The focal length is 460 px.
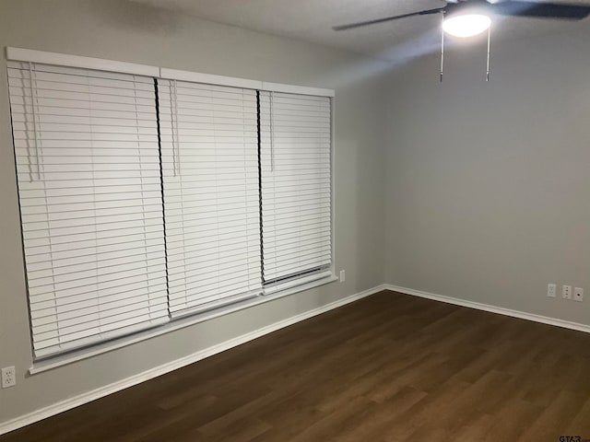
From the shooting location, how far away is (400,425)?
253cm

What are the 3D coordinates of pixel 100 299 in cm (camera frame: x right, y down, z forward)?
(-119, 48, 283)

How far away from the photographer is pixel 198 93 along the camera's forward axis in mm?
3209

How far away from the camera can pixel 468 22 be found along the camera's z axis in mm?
2320

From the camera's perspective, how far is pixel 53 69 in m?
2.56

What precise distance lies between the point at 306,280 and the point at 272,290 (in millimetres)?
423

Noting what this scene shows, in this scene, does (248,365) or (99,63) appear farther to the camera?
(248,365)

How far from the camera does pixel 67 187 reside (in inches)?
104

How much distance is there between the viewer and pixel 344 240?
4508 mm

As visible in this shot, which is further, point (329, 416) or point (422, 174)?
point (422, 174)

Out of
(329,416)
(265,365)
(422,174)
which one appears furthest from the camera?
(422,174)

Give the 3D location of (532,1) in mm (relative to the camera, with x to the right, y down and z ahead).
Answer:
(1289, -1194, 2521)

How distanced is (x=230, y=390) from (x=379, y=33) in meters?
2.84

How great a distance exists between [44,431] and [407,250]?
3575 mm

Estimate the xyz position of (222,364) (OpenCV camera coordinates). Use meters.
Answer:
(-0.52, 1.02, 3.31)

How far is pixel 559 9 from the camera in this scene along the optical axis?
233 centimetres

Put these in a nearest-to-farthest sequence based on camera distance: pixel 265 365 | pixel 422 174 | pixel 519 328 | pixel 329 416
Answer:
1. pixel 329 416
2. pixel 265 365
3. pixel 519 328
4. pixel 422 174

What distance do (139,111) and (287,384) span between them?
1980mm

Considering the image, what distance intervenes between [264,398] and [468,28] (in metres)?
2.38

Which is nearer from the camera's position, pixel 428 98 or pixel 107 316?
pixel 107 316

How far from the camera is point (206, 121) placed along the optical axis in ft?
10.7

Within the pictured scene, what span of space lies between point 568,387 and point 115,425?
8.94 feet

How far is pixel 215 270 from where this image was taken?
3434 mm
